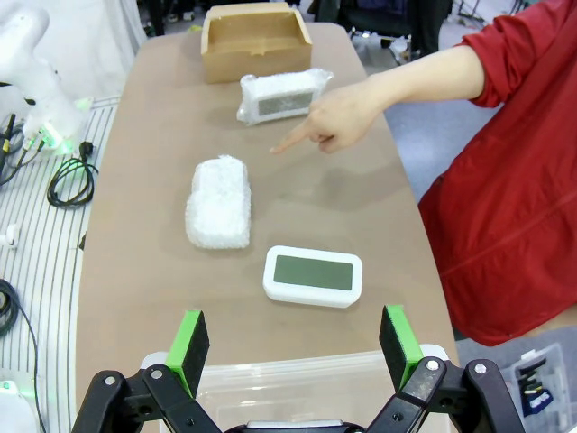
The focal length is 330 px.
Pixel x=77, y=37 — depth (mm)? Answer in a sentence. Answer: Along the camera's viewing axis, pixel x=77, y=37 is 1019 mm out.
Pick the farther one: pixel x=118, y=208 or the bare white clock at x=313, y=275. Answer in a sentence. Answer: In this photo, of pixel x=118, y=208 and the bare white clock at x=313, y=275, the more distant one is pixel x=118, y=208.
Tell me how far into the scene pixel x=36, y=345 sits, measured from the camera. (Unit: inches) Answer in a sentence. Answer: Looking through the camera, pixel x=36, y=345 is about 20.8 in away.
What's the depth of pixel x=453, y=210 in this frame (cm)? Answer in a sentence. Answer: Pixel x=453, y=210 has a depth from the camera of 56.6 cm.
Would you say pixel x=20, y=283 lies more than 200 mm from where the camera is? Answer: Yes
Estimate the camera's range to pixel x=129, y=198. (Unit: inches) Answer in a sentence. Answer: Pixel x=129, y=198 sits 21.7 in from the camera.
